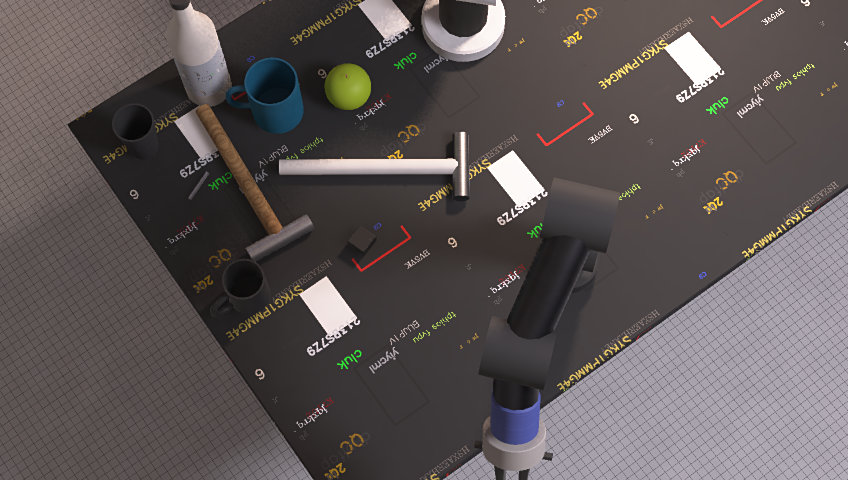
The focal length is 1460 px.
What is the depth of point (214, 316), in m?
2.240
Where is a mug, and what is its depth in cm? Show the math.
Location: (271, 90)
Edges: (248, 72), (298, 122)
Size in pixels = √((298 - 248)² + (122 - 72)²) = 71 px
Physical size ≈ 11.6 cm
Depth = focal length · physical size / size in pixels = 1460 · 11.6 / 71 = 238.5 cm
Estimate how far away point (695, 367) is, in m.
2.930
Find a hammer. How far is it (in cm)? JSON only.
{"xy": [253, 193], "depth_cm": 232.0}
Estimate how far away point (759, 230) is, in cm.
231.7
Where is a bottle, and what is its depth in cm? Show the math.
Location: (197, 54)
Edges: (174, 58), (219, 44)
Size in pixels = √((219 - 174)² + (58 - 44)²) = 47 px
Physical size ≈ 7.2 cm
Depth = focal length · physical size / size in pixels = 1460 · 7.2 / 47 = 223.7 cm
